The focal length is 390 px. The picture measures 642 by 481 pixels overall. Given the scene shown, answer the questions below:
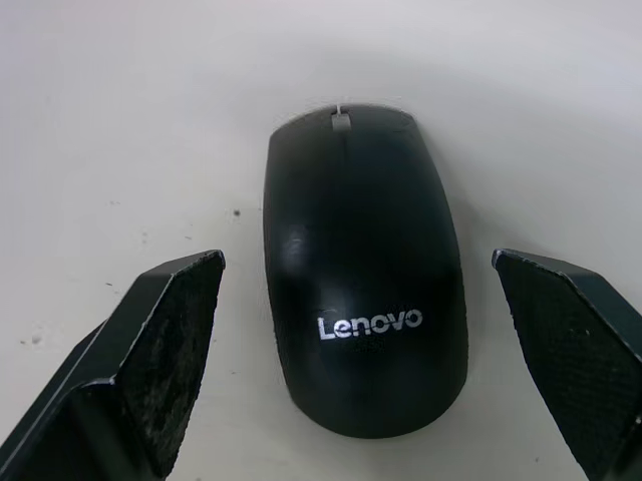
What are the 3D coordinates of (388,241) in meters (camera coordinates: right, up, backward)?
(0.018, -0.001, -0.104)

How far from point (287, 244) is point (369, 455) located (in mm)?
61

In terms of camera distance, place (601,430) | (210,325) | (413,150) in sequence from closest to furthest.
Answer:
(601,430), (210,325), (413,150)

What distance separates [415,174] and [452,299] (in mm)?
38

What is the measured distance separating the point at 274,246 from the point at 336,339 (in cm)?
3.1

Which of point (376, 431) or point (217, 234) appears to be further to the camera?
point (217, 234)

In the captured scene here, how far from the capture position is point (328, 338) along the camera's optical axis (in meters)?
0.098

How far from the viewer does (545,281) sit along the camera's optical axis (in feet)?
0.256

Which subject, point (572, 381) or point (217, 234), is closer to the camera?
point (572, 381)

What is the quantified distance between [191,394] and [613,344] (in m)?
0.073

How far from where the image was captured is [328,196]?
0.112 meters

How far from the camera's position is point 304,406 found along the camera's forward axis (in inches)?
4.09

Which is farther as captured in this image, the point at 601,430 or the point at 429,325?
the point at 429,325

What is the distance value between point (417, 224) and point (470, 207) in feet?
0.113

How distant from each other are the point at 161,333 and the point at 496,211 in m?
0.109

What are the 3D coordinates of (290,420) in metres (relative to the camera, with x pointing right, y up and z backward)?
(-0.008, -0.050, -0.107)

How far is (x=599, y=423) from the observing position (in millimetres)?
63

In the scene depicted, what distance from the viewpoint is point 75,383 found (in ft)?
0.177

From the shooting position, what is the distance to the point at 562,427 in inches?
2.87

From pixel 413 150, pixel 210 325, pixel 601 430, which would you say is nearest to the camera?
pixel 601 430

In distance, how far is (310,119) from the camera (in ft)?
0.442

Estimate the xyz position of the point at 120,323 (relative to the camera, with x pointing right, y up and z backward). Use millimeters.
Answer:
(-31, -14, -62)

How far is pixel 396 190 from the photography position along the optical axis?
112 millimetres
